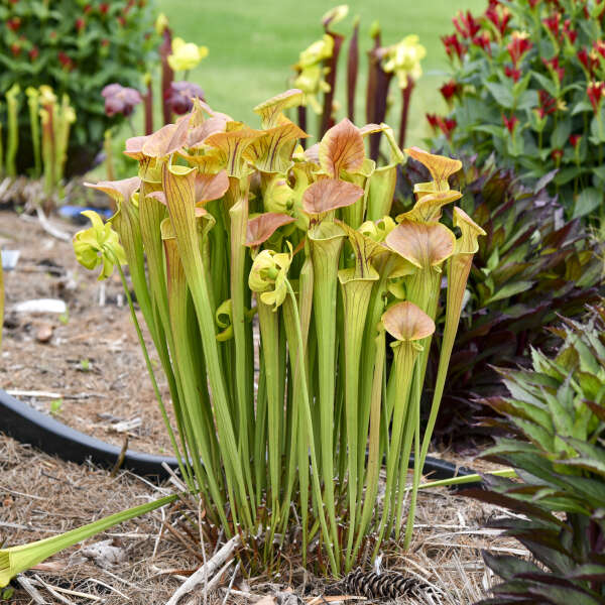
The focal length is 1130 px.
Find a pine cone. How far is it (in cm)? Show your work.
Location: (384, 585)
Edge pixels: (343, 582), (434, 590)
Span in pixels = sqrt((434 - 343)**2 + (590 - 582)**2) = 91 px
True span ~ 9.8 cm
Distance = focal length * true span / span in pixels = 1130 * 9.8 / 91 = 121.7 cm
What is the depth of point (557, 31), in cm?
197.9
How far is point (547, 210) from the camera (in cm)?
168.8
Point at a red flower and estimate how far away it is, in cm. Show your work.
Location: (120, 100)
Edge pixels: (103, 97), (140, 101)
Span in pixels = sqrt((140 - 103)**2 + (101 - 97)**2) = 37 px
True span ~ 7.8 cm
Distance = focal length * true span / span in pixels = 1130 * 7.8 / 37 = 238.2 cm
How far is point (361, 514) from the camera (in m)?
1.24
